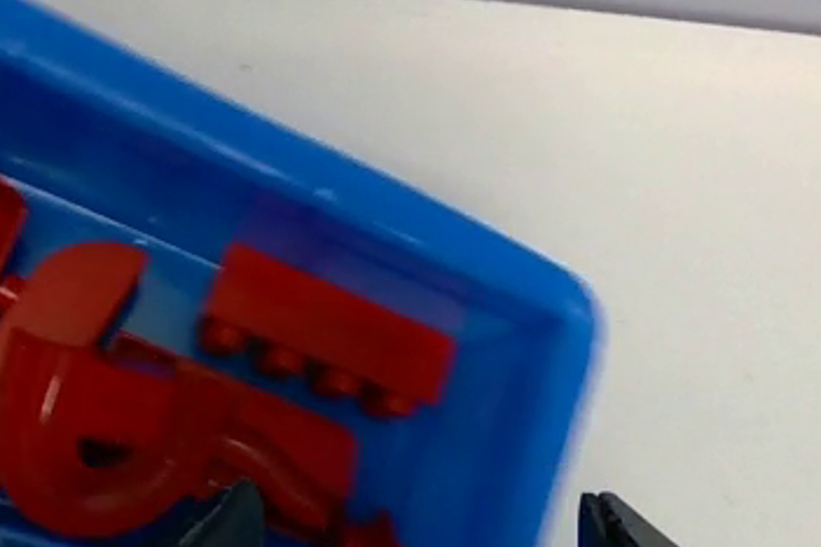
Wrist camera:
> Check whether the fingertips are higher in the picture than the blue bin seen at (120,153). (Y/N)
N
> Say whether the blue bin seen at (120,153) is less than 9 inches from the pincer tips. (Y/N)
Y
